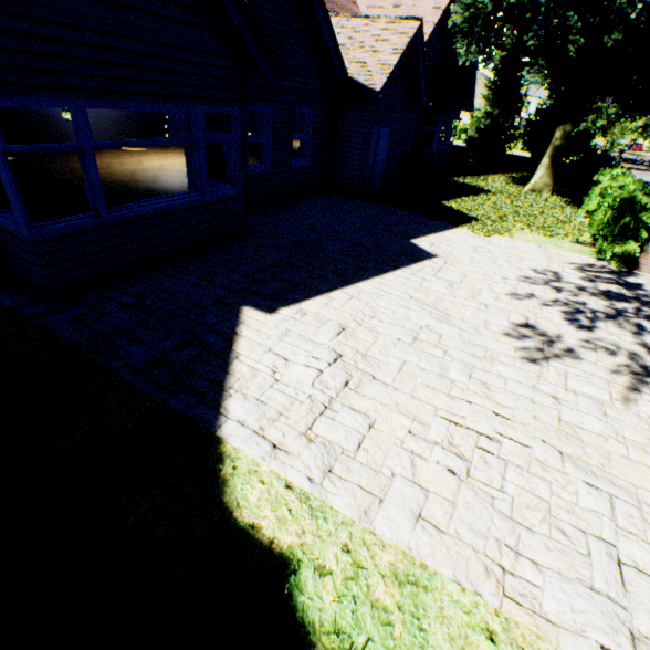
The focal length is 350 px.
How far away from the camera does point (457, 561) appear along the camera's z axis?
9.24 feet

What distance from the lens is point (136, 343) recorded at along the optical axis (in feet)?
15.4

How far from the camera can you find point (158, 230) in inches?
253

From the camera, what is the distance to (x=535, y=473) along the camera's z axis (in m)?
3.55

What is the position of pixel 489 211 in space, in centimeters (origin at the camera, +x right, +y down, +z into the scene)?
(599, -413, 1262)

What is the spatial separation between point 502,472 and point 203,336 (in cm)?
396

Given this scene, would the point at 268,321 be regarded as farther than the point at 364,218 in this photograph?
No

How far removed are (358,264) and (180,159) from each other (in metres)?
11.4

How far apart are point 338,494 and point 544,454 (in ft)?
7.59

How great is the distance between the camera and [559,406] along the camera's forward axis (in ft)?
14.5

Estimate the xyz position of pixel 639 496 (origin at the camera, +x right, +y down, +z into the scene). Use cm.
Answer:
(312, 170, 343)

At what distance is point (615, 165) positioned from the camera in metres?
14.5

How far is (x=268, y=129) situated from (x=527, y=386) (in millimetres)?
8903

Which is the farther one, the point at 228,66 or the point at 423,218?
the point at 423,218

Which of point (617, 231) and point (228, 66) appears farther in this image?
point (617, 231)

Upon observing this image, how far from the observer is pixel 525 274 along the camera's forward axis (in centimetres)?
803

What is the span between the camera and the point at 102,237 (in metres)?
5.63

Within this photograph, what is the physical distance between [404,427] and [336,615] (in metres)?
1.86

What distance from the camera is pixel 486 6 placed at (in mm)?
12821

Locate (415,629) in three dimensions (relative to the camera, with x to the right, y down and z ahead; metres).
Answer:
(0.62, 2.08, 2.44)

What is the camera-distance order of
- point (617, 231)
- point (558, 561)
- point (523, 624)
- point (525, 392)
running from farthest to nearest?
point (617, 231) > point (525, 392) > point (558, 561) > point (523, 624)

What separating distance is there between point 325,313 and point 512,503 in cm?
355

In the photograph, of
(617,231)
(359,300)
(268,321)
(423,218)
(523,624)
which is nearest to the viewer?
(523,624)
